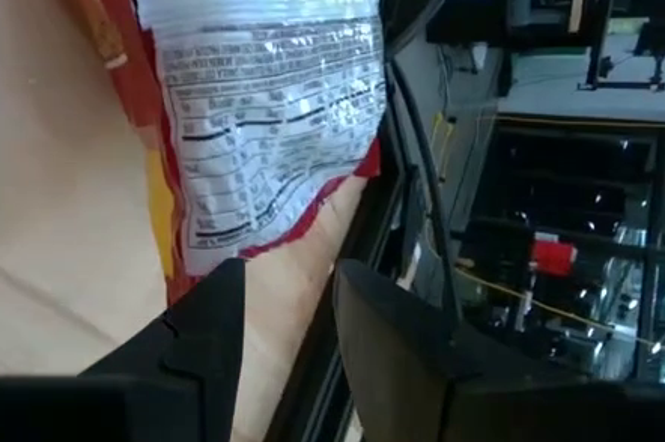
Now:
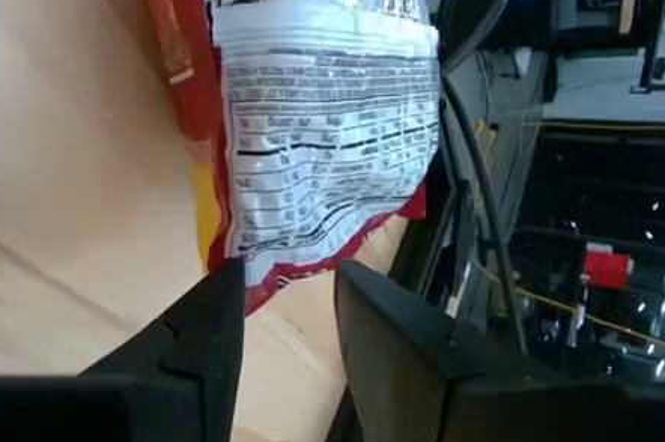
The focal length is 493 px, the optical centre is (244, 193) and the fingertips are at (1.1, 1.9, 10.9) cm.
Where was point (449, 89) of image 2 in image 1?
[397, 72]
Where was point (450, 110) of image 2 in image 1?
[399, 94]
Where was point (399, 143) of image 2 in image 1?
[347, 108]
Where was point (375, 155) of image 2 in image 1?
[324, 124]
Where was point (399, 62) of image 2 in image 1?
[339, 25]
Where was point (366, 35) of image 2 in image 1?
[302, 2]
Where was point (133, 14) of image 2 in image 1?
out of view
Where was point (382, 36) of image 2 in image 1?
[320, 1]
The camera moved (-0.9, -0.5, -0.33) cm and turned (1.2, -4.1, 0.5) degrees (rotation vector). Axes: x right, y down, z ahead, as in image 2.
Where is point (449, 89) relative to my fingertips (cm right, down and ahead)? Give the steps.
Match in image 1: (397, 72)
Lens distortion: small
Without the rotation = (397, 72) rotated by (-1.2, 4.1, -0.5) degrees = (435, 78)
Shift in x = 435 - 449 = -14 px
Pixels from centre = 435 - 244 = 191 px
Depth = (focal length × move right - pixels from centre × move ahead) / shift = (493 × (-0.9) - 191 × (-0.33)) / (-14) = (-443.7 - (-63.03)) / (-14) = -380.67 / (-14) = 27.2 cm
Right of the camera = (x - centre x) × depth / focal length = (449 - 244) × 27.2 / 493 = 11.3 cm
Down from the camera = (y - centre y) × depth / focal length = (89 - 193) × 27.2 / 493 = -5.7 cm
From the fingertips = (right, down, depth) - fingertips = (11.3, -5.7, 27.2) - (1.1, 1.9, 10.9) = (10.2, -7.6, 16.3) cm
If I closed now, would that point be between the fingertips? no
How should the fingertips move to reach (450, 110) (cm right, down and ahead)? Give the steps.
Match in image 1: (399, 94)
Lens distortion: small
Without the rotation = (399, 94) rotated by (-1.2, 4.1, -0.5) degrees = (437, 101)
Shift in x = 437 - 450 = -13 px
Pixels from centre = 437 - 244 = 193 px
Depth = (focal length × move right - pixels from centre × move ahead) / shift = (493 × (-0.9) - 193 × (-0.33)) / (-13) = (-443.7 - (-63.69)) / (-13) = -380.01 / (-13) = 29.2 cm
Right of the camera = (x - centre x) × depth / focal length = (450 - 244) × 29.2 / 493 = 12.2 cm
Down from the camera = (y - centre y) × depth / focal length = (110 - 193) × 29.2 / 493 = -4.9 cm
From the fingertips = (right, down, depth) - fingertips = (12.2, -4.9, 29.2) - (1.1, 1.9, 10.9) = (11.1, -6.8, 18.3) cm
If I closed now, would that point be between the fingertips? no
